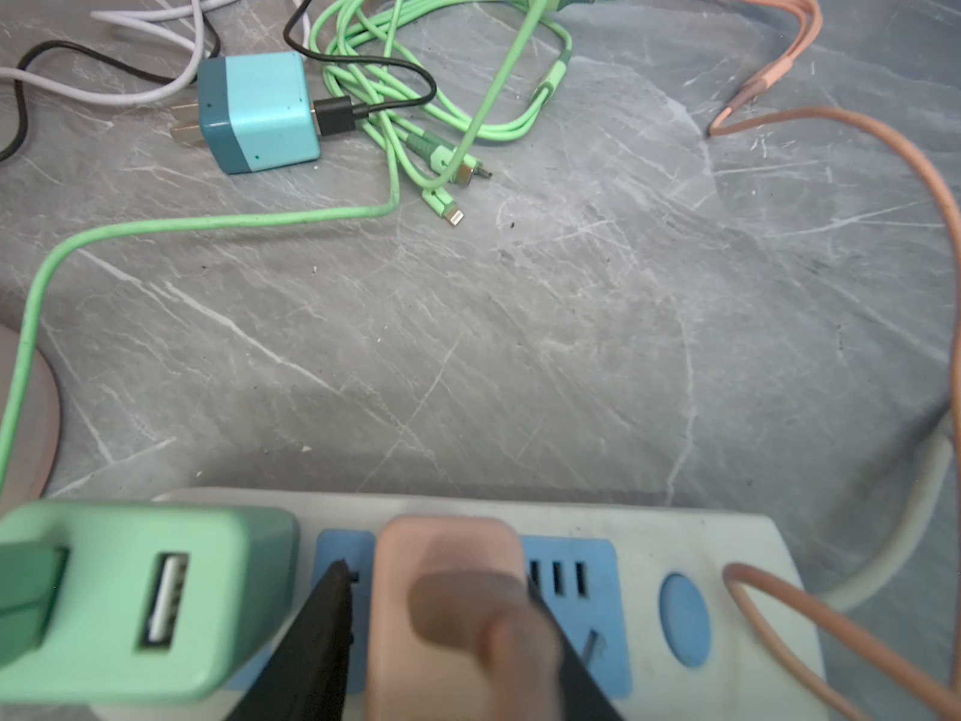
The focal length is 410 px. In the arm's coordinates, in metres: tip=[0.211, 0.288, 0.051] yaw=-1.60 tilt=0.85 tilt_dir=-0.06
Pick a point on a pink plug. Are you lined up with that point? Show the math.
Pink plug: pixel (454, 542)
Going straight down, the gripper lands at: (419, 579)
Error right in the image ~ 0.007 m
Error up in the image ~ 0.008 m
Image right, in the arm's axes = (cos(yaw), sin(yaw)) = (cos(-1.60), sin(-1.60)) = (-0.029, -1.000)
Image up, in the arm's axes = (-sin(yaw), cos(yaw)) = (1.000, -0.029)
Move = error right * image right + error up * image up = 0.007 * (-0.029, -1.000) + 0.008 * (1.000, -0.029) = (0.008, -0.007) m
Goal = tip + move = (0.211, 0.288) + (0.008, -0.007) = (0.219, 0.281) m
Distance to move = sqrt(0.008**2 + (-0.007)**2) = 0.011 m
Lined up (within 0.02 m)? 0.011 < 0.02, so yes
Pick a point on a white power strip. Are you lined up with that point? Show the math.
White power strip: pixel (747, 542)
Going straight down, the gripper lands at: (419, 579)
Error right in the image ~ 0.095 m
Error up in the image ~ 0.006 m
Image right, in the arm's axes = (cos(yaw), sin(yaw)) = (cos(-1.60), sin(-1.60)) = (-0.029, -1.000)
Image up, in the arm's axes = (-sin(yaw), cos(yaw)) = (1.000, -0.029)
Move = error right * image right + error up * image up = 0.095 * (-0.029, -1.000) + 0.006 * (1.000, -0.029) = (0.003, -0.095) m
Goal = tip + move = (0.211, 0.288) + (0.003, -0.095) = (0.214, 0.193) m
Distance to move = sqrt(0.003**2 + (-0.095)**2) = 0.095 m
Lined up (within 0.02 m)? 0.095 >= 0.02, so no
